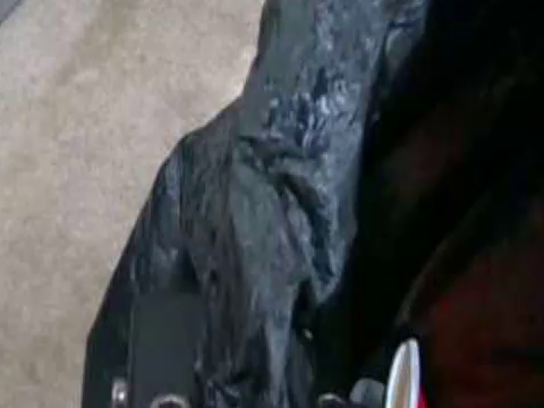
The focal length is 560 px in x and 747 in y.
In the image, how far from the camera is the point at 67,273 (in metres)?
0.500

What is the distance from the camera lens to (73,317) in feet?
1.573

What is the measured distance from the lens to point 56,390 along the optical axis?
0.440m

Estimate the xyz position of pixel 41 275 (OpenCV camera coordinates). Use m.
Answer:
(-0.215, 0.049, 0.490)

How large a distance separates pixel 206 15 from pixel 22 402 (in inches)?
18.59

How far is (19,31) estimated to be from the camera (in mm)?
644

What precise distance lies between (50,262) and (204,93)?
262mm

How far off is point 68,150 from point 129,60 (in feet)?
0.453

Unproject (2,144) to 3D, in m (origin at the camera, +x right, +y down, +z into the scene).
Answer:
(-0.282, -0.050, 0.552)

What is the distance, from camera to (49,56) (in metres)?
0.637

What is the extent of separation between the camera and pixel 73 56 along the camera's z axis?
650 mm

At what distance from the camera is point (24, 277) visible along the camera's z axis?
0.483m

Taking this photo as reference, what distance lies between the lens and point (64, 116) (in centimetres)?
59.8

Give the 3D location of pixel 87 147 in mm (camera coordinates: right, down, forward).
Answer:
(-199, -47, 586)

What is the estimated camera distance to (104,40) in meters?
0.679
